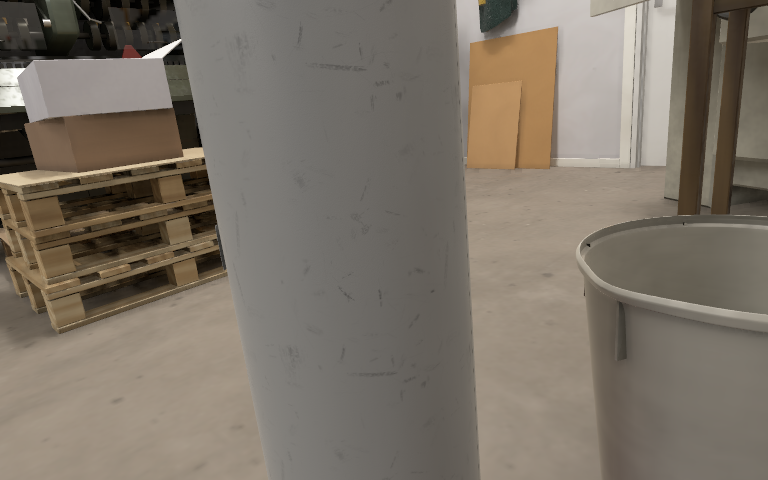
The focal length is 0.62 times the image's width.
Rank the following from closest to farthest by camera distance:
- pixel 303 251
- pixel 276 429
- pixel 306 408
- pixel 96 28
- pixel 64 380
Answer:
pixel 303 251 → pixel 306 408 → pixel 276 429 → pixel 64 380 → pixel 96 28

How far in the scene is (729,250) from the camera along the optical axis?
0.604m

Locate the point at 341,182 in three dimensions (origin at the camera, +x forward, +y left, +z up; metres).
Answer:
(0.250, 0.022, 0.030)

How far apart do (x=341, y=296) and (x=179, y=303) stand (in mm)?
1443

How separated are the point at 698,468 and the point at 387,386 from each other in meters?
0.333

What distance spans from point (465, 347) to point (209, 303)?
1353mm

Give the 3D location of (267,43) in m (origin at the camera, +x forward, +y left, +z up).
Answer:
(0.233, 0.056, 0.095)

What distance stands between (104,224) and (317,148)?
1478mm

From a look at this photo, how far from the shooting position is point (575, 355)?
102.7 centimetres

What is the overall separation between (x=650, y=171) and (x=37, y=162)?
310.9cm

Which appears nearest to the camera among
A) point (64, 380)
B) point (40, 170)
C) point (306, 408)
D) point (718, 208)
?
point (306, 408)

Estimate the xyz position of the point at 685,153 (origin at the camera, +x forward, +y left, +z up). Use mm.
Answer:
(845, -529, 152)

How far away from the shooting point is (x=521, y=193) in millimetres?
2665

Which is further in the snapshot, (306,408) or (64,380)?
(64,380)

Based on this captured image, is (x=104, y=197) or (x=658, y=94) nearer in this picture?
(x=104, y=197)

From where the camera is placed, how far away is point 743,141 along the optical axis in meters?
1.764

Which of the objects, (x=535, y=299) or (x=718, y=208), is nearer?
(x=718, y=208)

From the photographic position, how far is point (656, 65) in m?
2.884

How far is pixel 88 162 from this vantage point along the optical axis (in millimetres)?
1505

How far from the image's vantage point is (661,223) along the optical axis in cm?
62.4

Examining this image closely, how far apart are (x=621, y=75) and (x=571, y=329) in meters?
2.439

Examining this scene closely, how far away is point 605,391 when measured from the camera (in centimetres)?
50.7

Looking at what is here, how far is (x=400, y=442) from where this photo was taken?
297 mm
